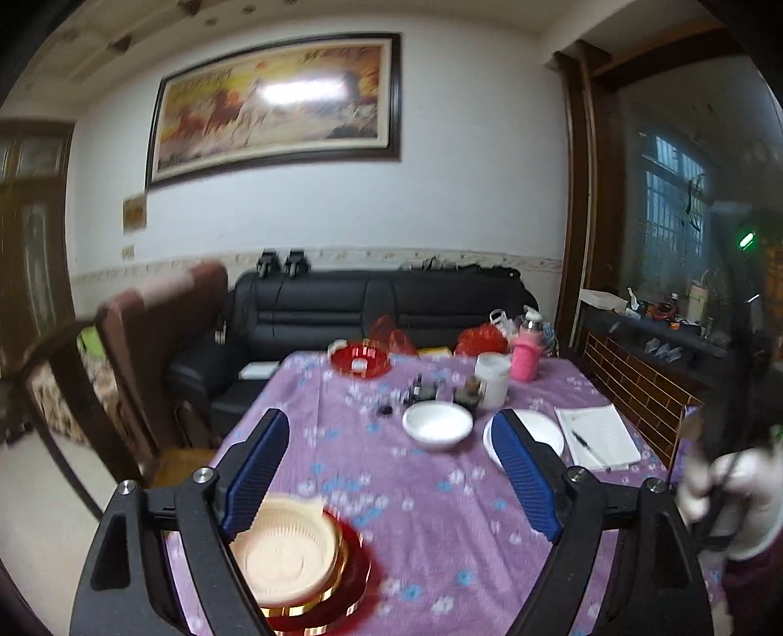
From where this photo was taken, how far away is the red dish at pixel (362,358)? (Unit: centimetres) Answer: 87.0 centimeters
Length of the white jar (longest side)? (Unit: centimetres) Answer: 13.3 centimeters
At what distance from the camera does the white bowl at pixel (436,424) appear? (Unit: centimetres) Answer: 58.6 centimeters
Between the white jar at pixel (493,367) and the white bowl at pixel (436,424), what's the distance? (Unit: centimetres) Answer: 18.2 centimeters
